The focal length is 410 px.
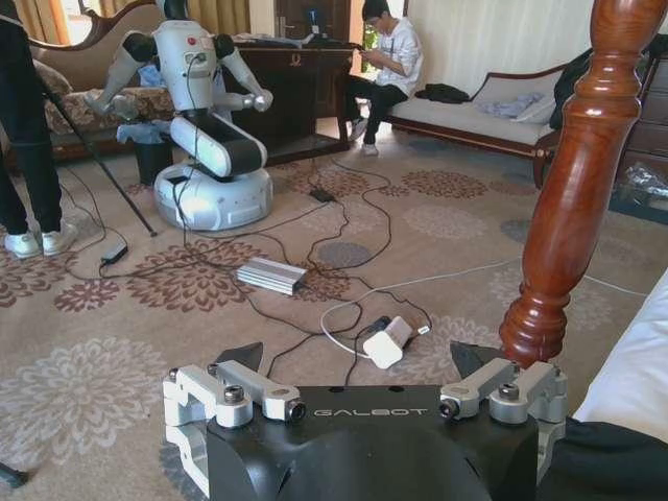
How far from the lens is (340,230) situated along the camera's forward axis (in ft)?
6.92

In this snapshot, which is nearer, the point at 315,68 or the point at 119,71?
the point at 119,71

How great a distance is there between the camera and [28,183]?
1.61 m

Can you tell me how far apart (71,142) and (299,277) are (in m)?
2.19

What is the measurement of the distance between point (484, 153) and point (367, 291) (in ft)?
8.24

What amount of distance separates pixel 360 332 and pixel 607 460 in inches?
44.23

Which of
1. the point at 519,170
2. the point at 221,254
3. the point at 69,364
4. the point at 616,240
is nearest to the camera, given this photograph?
the point at 69,364

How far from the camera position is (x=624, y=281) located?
178.0 cm

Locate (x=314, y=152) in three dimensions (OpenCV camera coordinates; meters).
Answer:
(-0.170, -0.808, 3.226)

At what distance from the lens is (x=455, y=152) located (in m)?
3.58

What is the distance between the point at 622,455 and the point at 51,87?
10.863ft

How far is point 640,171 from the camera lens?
2581 mm

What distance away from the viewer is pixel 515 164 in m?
3.36

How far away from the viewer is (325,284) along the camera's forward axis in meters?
1.66

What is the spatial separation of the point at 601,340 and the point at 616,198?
1546 mm

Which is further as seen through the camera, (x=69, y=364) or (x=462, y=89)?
(x=462, y=89)

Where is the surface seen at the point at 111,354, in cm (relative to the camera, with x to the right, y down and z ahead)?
(-69.0, 30.2, 125.2)

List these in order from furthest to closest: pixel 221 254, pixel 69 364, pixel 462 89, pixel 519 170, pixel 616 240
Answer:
pixel 462 89 > pixel 519 170 > pixel 616 240 > pixel 221 254 > pixel 69 364

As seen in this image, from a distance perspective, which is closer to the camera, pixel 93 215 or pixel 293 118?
pixel 93 215

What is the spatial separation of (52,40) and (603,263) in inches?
171.82

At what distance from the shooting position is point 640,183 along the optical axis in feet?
8.45

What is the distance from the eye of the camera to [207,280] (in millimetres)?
1641

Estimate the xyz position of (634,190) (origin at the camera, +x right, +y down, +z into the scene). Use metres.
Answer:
(1.869, -0.412, 2.564)
